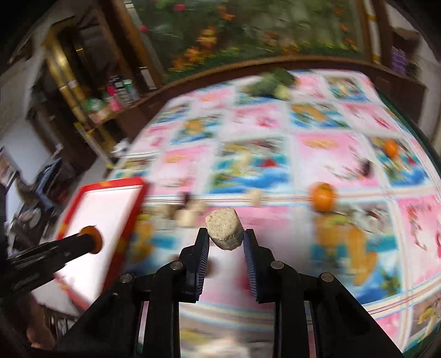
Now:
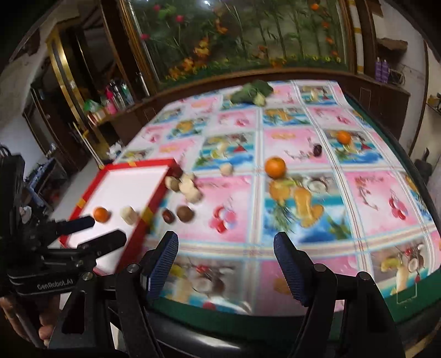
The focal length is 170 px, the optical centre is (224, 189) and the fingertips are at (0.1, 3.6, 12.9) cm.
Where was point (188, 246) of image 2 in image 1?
[211, 311]
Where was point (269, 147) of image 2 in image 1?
[306, 161]
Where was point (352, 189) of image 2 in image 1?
[405, 225]
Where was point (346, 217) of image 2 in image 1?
[399, 265]
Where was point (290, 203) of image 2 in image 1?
[343, 251]
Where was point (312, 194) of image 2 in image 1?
[366, 235]
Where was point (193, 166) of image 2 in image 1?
[209, 187]
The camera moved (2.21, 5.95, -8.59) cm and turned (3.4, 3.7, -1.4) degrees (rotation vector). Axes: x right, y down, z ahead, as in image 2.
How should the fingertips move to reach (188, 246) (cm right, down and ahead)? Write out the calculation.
Same point in image 1: (211, 311)
Lens distortion: too large to triangulate
Estimated depth ≈ 22.5 cm
Right of the camera ≈ -5.1 cm
Down from the camera ≈ 8.1 cm
From the fingertips = (right, down, depth) - fingertips = (-5.1, 8.1, 22.5) - (0.1, 3.6, 12.9) = (-5.2, 4.5, 9.6) cm
Would closing now pinch that exact spot? no
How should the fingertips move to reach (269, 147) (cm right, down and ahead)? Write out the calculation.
Same point in image 1: (306, 161)
Lens distortion: small
Without the rotation = (306, 161) rotated by (-3.4, -3.7, 1.4) degrees = (293, 174)
Parallax in y = 174 - 147 = 27 px
Pixels from centre = 174 - 189 = -15 px
Depth = (focal length × move down - pixels from centre × move ahead) / parallax = (170 × 5.95 - (-15) × (-8.59)) / 27 = (1011.5 - 128.85) / 27 = 882.65 / 27 = 32.7 cm
Right of the camera ≈ 9.0 cm
Down from the camera ≈ -8.3 cm
From the fingertips = (right, down, depth) - fingertips = (9.0, -8.3, 32.7) - (0.1, 3.6, 12.9) = (8.9, -11.9, 19.8) cm
Would closing now pinch that exact spot? no
